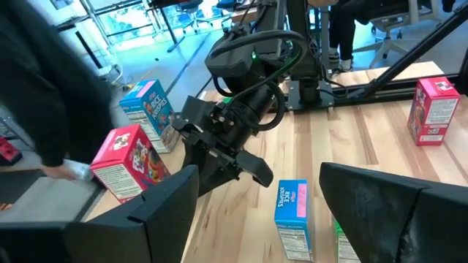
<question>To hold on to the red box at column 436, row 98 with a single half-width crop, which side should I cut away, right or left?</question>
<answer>left</answer>
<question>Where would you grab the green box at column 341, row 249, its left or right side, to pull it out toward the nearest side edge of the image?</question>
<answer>right</answer>
